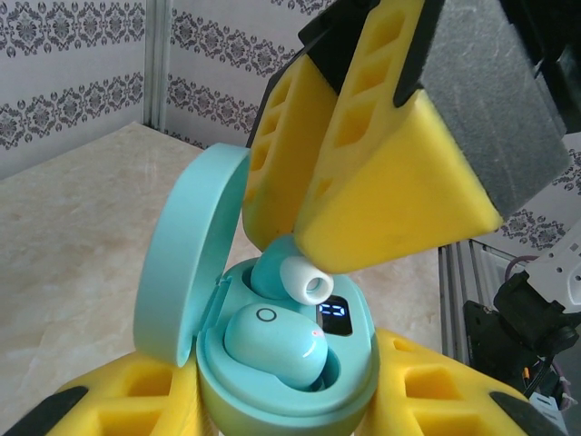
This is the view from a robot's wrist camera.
**Question:** How far from the camera would you say the lit display at (334, 318) is? Tell me briefly.
**Answer:** It's 91 millimetres away.

**Question:** how far away is the spot at (379, 145) from the camera in this shot
Tell me briefly.
**Answer:** About 66 millimetres from the camera.

**Question:** depth from camera for the light blue charging case at (300, 410)
Tell me briefly.
**Answer:** 68 millimetres from the camera.

**Question:** What's the depth of the spot at (393, 231) in this frame? Tell me briefly.
**Answer:** 75 millimetres or so.

**Question:** camera to the spot at (195, 26) distance pls
Tell me briefly.
**Answer:** Estimated at 722 millimetres.

**Question:** How far away does the spot at (278, 56) sit from the point where this was shot? Tell me briefly.
**Answer:** 698 millimetres.

**Question:** How much distance lies between the lit display at (334, 318) and the light blue charging case at (300, 410), point to point? Tell me briefly.
**Answer:** roughly 27 millimetres

**Question:** What's the distance from my viewpoint to the spot at (326, 311)? Tell me briefly.
**Answer:** The depth is 92 millimetres.

